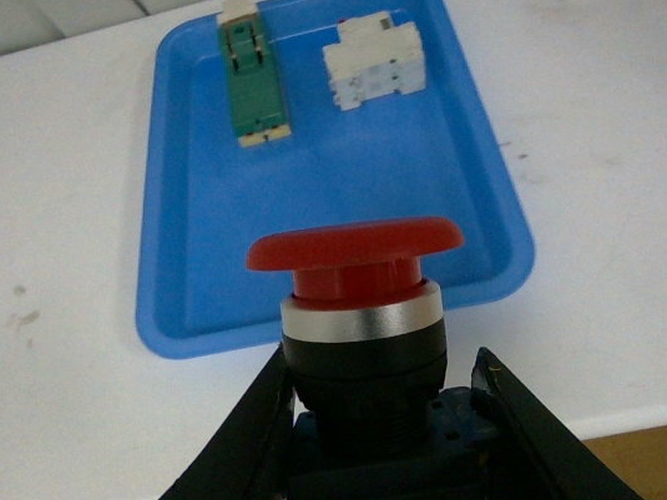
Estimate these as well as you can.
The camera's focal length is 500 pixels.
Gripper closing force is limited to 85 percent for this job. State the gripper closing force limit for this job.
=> 85 percent
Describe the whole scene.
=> Dark gripper fingers hold a red mushroom-head button with a silver collar and black body in the foreground. Behind it, a blue tray rests on a white surface with a few marks on it. Near the far end of the tray are a green and cream rectangular part and a white, blocky part.
Could you estimate how much farther point 582,60 is from the camera than the button near 357,308 in inches? Answer in a sentence.
=> Measured from the camera, point 582,60 sits behind the button near 357,308 by 13.0 inches.
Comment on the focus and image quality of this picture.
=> The image is somewhat soft and grainy, with the background parts slightly blurry and the gripper at the bottom very dark.
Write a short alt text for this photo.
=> A gripper holds a red mushroom-shaped push button above a blue tray containing two electrical-looking parts.
How far is the button near 357,308 located from the blue tray near 182,248 in inches? Answer in a sentence.
=> The distance of the button near 357,308 from the blue tray near 182,248 is about 13.2 inches.
